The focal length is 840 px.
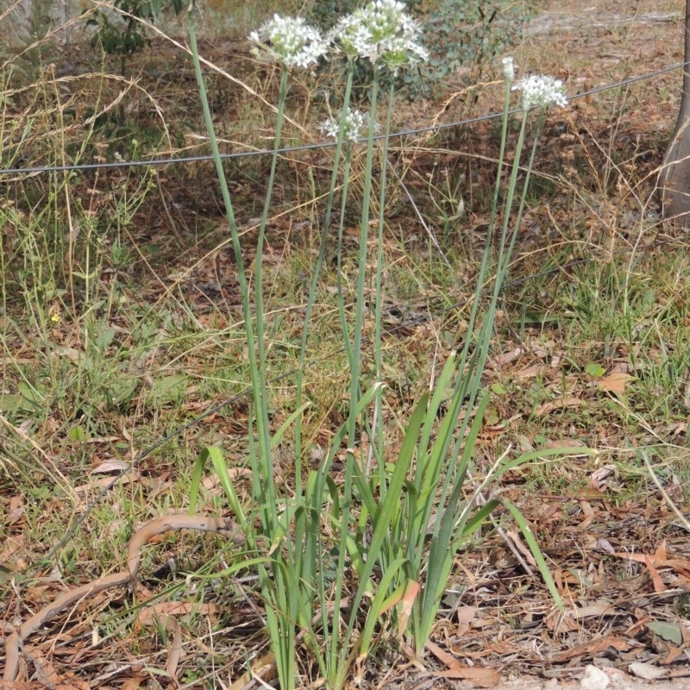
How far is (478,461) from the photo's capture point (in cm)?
278

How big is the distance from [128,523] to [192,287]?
204cm

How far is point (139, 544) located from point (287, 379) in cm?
120

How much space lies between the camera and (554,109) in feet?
21.1

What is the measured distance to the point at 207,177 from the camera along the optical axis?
18.3 feet

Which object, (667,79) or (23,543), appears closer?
(23,543)

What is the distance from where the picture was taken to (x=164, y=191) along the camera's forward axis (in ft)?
17.2

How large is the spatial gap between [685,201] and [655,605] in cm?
266

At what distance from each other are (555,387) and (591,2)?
26.2ft

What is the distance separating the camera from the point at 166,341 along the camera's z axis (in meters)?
3.06

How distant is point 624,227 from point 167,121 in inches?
133

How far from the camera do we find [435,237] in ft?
14.5

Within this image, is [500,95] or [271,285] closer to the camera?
[271,285]

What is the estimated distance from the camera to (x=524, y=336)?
3.51 metres

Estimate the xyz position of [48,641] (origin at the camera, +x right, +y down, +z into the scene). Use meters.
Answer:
(-0.73, 0.73, 2.05)

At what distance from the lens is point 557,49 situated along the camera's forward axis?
7.96 metres

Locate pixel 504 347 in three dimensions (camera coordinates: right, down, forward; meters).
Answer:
(0.66, 0.01, 3.46)

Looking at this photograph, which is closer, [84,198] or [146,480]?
[146,480]

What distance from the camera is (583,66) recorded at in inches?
290

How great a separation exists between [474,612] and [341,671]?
467 millimetres

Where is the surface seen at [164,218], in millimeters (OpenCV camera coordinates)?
(-1073, -750, 4965)

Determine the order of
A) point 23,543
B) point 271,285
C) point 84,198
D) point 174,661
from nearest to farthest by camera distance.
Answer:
point 174,661 → point 23,543 → point 271,285 → point 84,198

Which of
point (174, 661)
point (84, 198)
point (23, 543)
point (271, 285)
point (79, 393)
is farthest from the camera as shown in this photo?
point (84, 198)
